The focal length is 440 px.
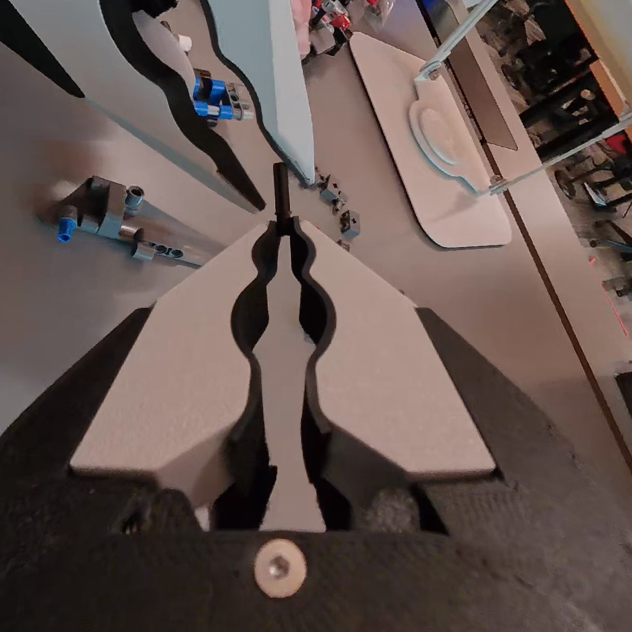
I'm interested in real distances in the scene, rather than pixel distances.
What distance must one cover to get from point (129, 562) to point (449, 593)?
36 mm

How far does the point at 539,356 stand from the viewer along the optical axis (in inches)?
16.64

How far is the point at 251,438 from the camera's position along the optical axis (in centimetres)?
7.5

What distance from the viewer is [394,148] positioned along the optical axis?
36.7 cm

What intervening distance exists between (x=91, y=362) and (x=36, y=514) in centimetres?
2.7

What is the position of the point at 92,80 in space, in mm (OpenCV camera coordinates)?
(-65, -69, 115)

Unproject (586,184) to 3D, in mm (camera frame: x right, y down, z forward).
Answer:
(2181, -1109, 3641)

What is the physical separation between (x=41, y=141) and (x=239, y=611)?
0.20 metres

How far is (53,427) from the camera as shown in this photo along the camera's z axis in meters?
0.07

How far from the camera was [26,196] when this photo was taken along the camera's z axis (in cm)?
16.9

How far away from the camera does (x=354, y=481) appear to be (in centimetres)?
7.5

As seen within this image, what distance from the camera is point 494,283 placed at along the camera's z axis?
0.41 meters

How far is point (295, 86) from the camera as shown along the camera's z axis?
0.12 metres

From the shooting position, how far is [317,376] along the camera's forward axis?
0.08 metres

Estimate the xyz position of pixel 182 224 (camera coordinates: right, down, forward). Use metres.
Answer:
(-0.069, -0.048, 0.214)
